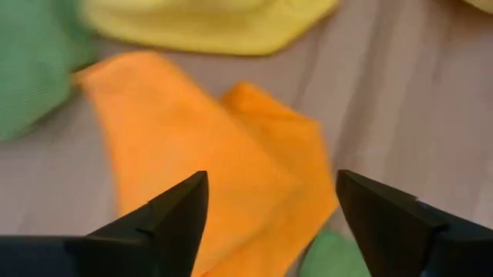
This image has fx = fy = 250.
Which one's nearer to the gripper jaws — the towel at (47, 47) or the cloth at (177, 134)?

the cloth

